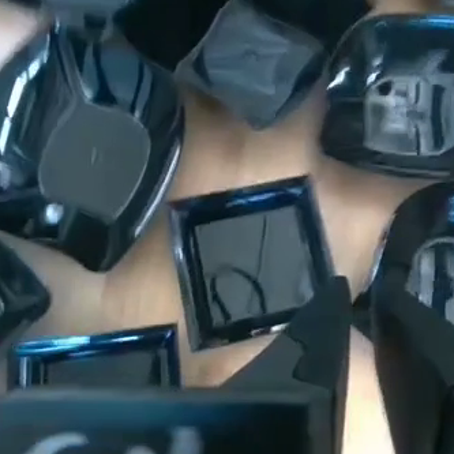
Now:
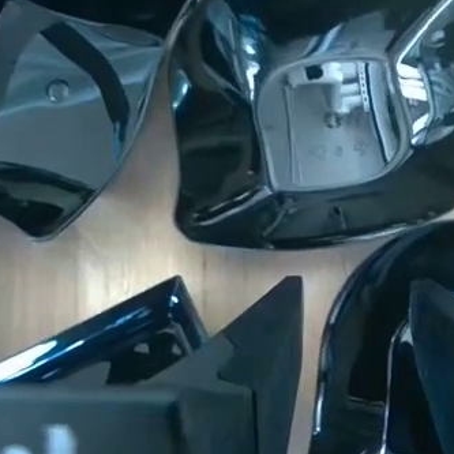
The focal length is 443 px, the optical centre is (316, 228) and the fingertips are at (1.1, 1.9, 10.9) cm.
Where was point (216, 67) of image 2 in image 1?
[356, 68]
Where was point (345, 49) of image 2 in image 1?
[428, 75]
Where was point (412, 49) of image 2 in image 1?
out of view
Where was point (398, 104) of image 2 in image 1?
[453, 114]
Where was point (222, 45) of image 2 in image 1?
[366, 58]
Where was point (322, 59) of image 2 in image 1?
[413, 77]
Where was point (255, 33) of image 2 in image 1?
[382, 54]
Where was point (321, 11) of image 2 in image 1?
[420, 48]
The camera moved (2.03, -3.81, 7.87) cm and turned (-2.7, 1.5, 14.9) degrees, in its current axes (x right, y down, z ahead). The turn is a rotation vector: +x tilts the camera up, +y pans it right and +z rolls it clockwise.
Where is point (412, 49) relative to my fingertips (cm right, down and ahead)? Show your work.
In image 1: out of view, so can't triangulate
Estimated depth ≈ 13.0 cm
Right of the camera = (x - centre x) * depth / focal length = (412 - 316) * 13.0 / 443 = 2.8 cm
Down from the camera = (y - centre y) * depth / focal length = (49 - 228) * 13.0 / 443 = -5.3 cm
From the fingertips = (right, down, depth) - fingertips = (2.8, -5.3, 13.0) - (1.1, 1.9, 10.9) = (1.7, -7.2, 2.1) cm
Between the fingers? no
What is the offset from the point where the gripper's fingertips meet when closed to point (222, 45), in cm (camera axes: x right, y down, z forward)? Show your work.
In image 1: (366, 58)
Lens distortion: small
Corrected for the turn = (366, 58) rotated by (2.7, -1.5, -14.9) degrees = (306, 28)
Shift in x = 306 - 222 = 84 px
Pixels from centre = 306 - 316 = -10 px
Depth = (focal length * move right - pixels from centre * move ahead) / shift = (443 * 2.03 - (-10) * 7.87) / 84 = (899.29 - (-78.7)) / 84 = 977.99 / 84 = 11.6 cm
Right of the camera = (x - centre x) * depth / focal length = (222 - 316) * 11.6 / 443 = -2.5 cm
Down from the camera = (y - centre y) * depth / focal length = (45 - 228) * 11.6 / 443 = -4.8 cm
From the fingertips = (right, down, depth) - fingertips = (-2.5, -4.8, 11.6) - (1.1, 1.9, 10.9) = (-3.6, -6.7, 0.7) cm
Between the fingers? no
